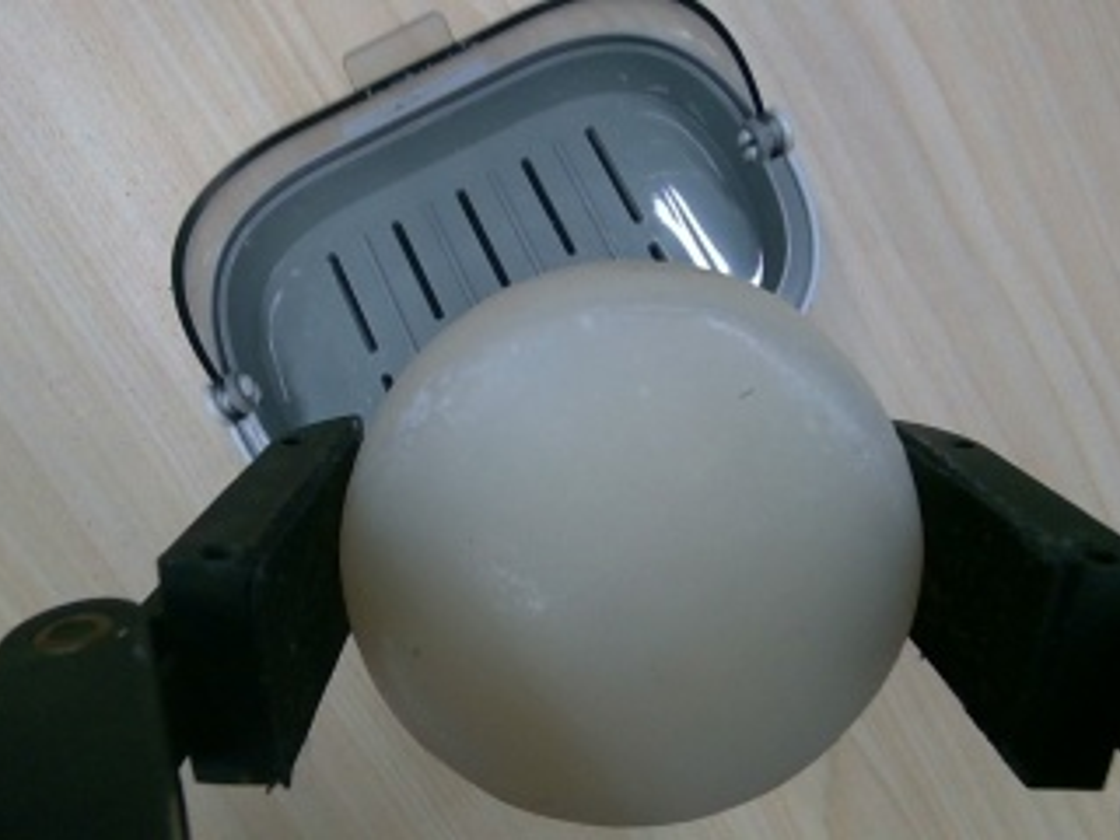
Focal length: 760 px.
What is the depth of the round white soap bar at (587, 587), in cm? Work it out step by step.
True size ≈ 6.1 cm
Edge pixels: (428, 747), (827, 348)
Size in the image = √((827 − 428)² + (747 − 348)²) = 564 px
Distance = focal length × true size / size in the image = 760 × 6.1 / 564 = 8.2 cm
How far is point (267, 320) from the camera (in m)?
0.170
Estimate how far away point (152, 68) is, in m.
0.191
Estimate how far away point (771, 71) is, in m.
0.201
